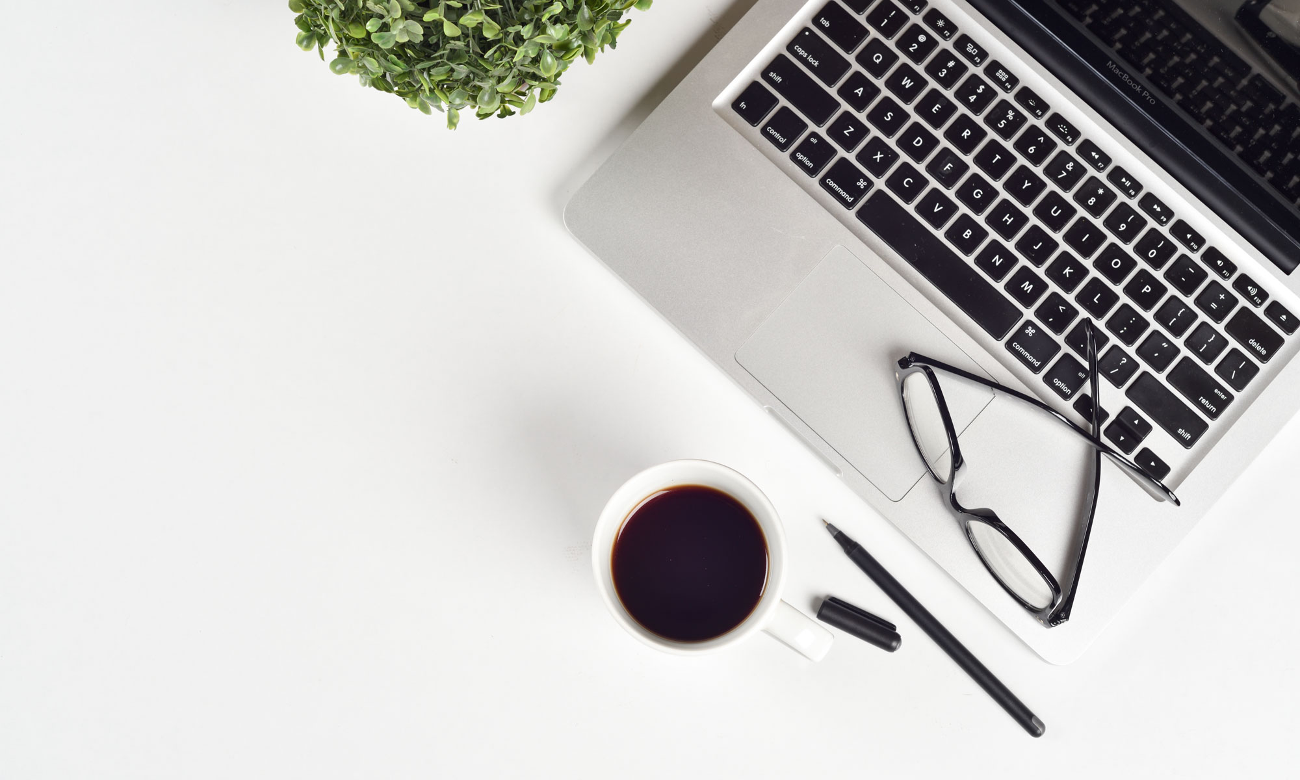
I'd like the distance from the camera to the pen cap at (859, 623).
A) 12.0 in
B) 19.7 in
B) 19.7 in
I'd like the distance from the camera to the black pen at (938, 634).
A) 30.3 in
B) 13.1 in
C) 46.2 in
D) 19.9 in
D) 19.9 in
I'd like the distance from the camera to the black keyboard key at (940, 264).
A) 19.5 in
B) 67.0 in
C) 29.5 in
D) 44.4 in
A) 19.5 in
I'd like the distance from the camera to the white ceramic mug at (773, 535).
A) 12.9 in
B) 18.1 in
B) 18.1 in
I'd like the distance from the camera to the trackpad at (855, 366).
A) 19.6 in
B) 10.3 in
A) 19.6 in
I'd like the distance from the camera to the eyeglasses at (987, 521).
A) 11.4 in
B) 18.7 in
B) 18.7 in
